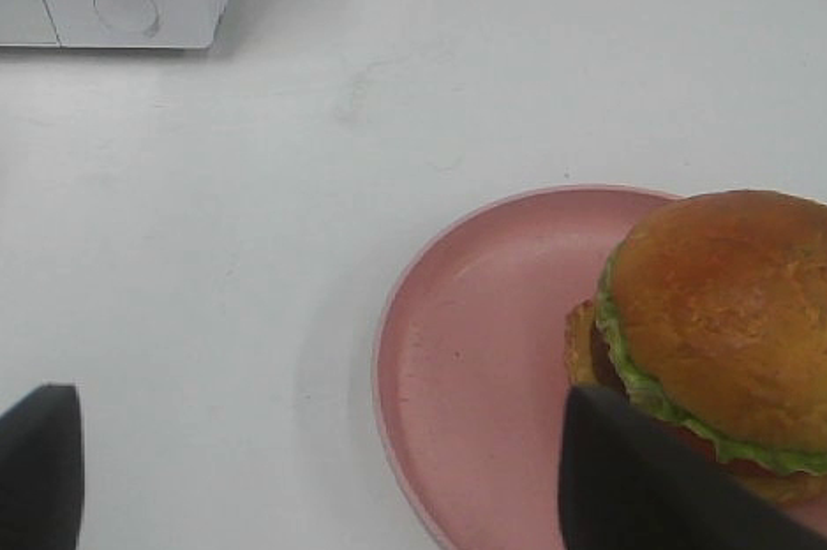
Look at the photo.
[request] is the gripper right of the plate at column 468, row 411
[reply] no
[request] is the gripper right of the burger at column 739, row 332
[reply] no
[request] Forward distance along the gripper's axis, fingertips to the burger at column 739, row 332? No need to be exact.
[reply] about 15 centimetres
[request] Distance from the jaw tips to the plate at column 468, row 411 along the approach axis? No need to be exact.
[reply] about 22 centimetres
